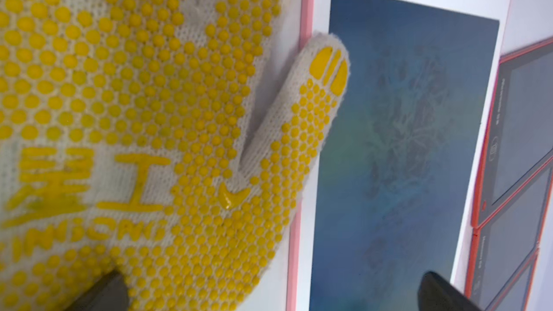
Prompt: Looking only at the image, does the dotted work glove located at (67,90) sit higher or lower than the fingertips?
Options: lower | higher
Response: higher

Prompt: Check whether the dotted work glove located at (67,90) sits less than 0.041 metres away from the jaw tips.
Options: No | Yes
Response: No

